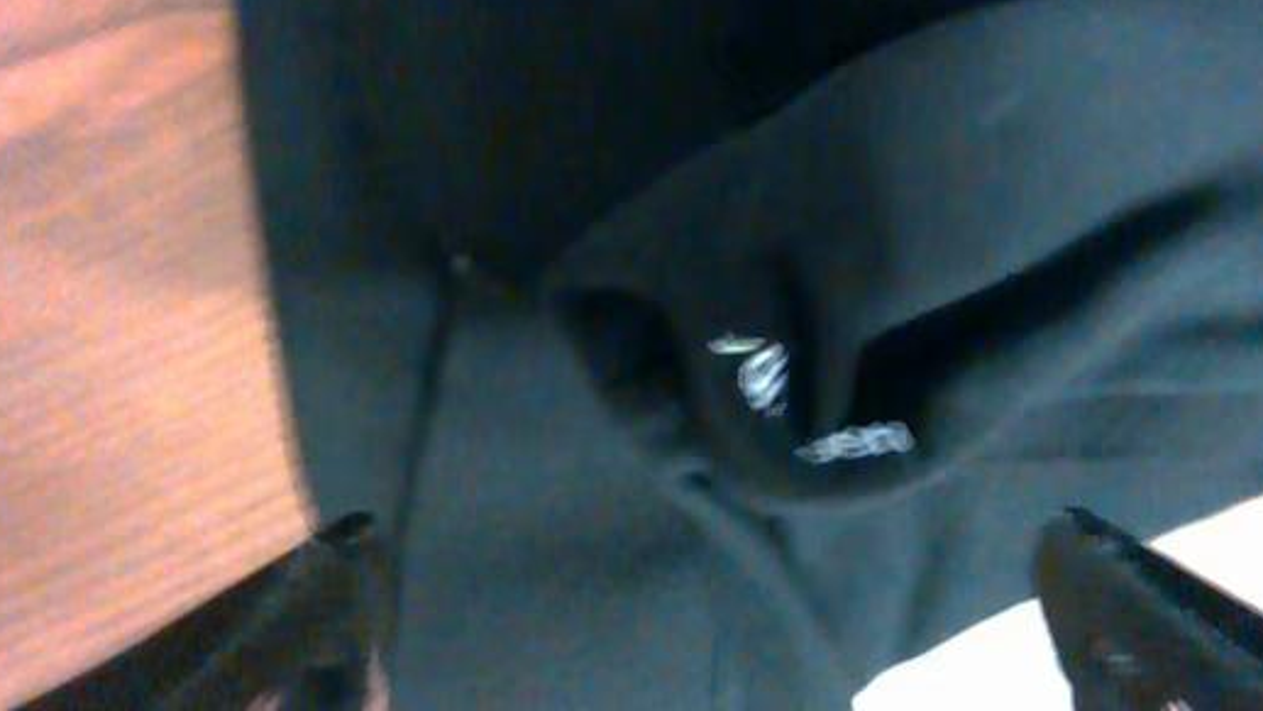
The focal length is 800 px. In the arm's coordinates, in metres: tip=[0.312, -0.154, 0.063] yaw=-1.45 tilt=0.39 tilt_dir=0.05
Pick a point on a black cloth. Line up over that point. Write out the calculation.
Black cloth: pixel (980, 113)
Where the gripper would land: (703, 444)
Gap right in the image: about 0.045 m
Gap up in the image: about 0.058 m
Image right, in the arm's axes = (cos(yaw), sin(yaw)) = (cos(-1.45), sin(-1.45)) = (0.121, -0.993)
Image up, in the arm's axes = (-sin(yaw), cos(yaw)) = (0.993, 0.121)
Move = gap right * image right + gap up * image up = 0.045 * (0.121, -0.993) + 0.058 * (0.993, 0.121) = (0.063, -0.038) m
Goal = tip + move = (0.312, -0.154) + (0.063, -0.038) = (0.375, -0.192) m
Length of the move = sqrt(0.063^2 + (-0.038)^2) = 0.074 m
Already lined up (within 0.02 m)? 0.074 >= 0.02, so no
